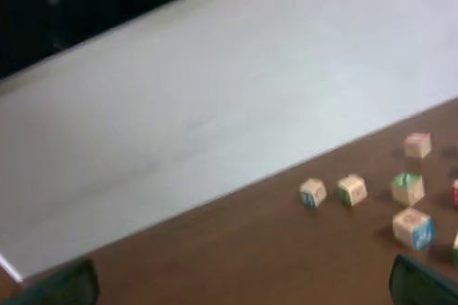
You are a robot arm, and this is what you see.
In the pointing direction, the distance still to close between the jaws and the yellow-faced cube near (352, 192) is 12.7 in.
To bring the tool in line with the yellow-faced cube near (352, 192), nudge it right.
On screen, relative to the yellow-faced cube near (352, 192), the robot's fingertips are lower.
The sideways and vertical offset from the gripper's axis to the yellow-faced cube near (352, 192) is 6.4 in right and 6.5 in down.
